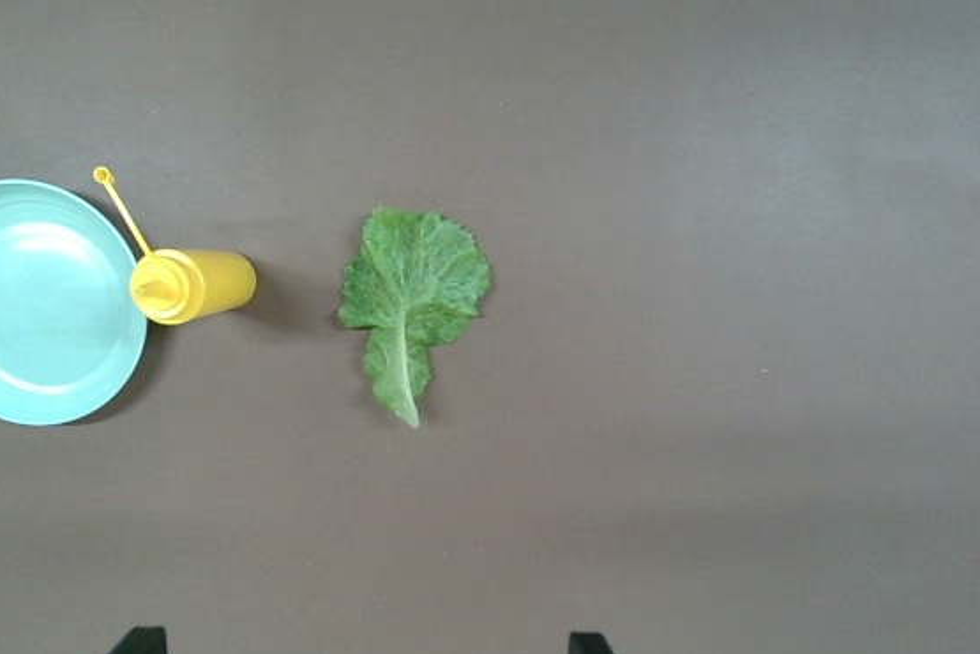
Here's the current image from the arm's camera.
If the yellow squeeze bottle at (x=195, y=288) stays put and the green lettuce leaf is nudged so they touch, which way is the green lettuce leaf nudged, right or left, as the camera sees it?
Left.
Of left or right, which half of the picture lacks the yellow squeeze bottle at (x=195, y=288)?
Right.
